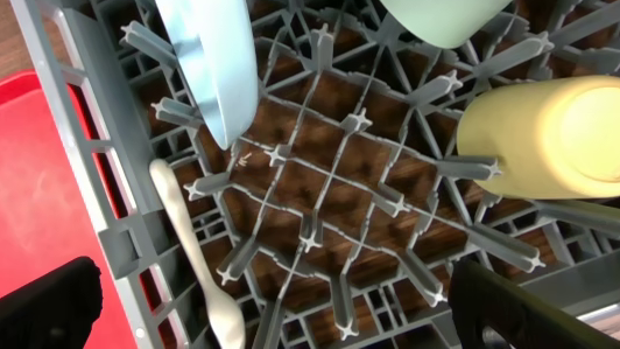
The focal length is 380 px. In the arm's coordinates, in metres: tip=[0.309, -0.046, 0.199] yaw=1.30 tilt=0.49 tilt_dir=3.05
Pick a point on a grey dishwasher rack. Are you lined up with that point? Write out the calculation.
Grey dishwasher rack: pixel (305, 162)
Spot straight below the gripper: (299, 195)
Error right in the picture ≈ 0.005 m
Error up in the picture ≈ 0.026 m
Picture right, in the arm's axes = (cos(yaw), sin(yaw)) = (cos(1.30), sin(1.30)) = (0.267, 0.964)
Picture up, in the arm's axes = (-sin(yaw), cos(yaw)) = (-0.964, 0.267)
Move = error right × picture right + error up × picture up = 0.005 × (0.267, 0.964) + 0.026 × (-0.964, 0.267) = (-0.024, 0.012) m
Goal = tip + move = (0.309, -0.046) + (-0.024, 0.012) = (0.285, -0.034) m
Distance to move = √((-0.024)² + 0.012²) = 0.027 m
Lined up (within 0.02 m)? 0.027 ≥ 0.02, so no
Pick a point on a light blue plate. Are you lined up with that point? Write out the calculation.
Light blue plate: pixel (201, 23)
Spot straight below the gripper: (299, 195)
Error right in the picture ≈ -0.027 m
Error up in the picture ≈ 0.075 m
Picture right, in the arm's axes = (cos(yaw), sin(yaw)) = (cos(1.30), sin(1.30)) = (0.267, 0.964)
Picture up, in the arm's axes = (-sin(yaw), cos(yaw)) = (-0.964, 0.267)
Move = error right × picture right + error up × picture up = -0.027 × (0.267, 0.964) + 0.075 × (-0.964, 0.267) = (-0.080, -0.006) m
Goal = tip + move = (0.309, -0.046) + (-0.080, -0.006) = (0.229, -0.052) m
Distance to move = √((-0.080)² + (-0.006)²) = 0.080 m
Lined up (within 0.02 m)? 0.080 ≥ 0.02, so no
